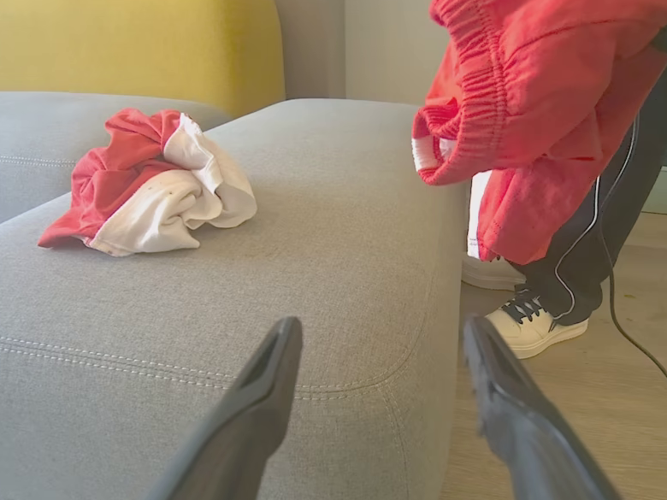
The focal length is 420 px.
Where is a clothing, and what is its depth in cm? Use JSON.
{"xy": [160, 183], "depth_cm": 39.0}
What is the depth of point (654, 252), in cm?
127.3
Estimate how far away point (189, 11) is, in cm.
107.3
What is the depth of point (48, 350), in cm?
32.9
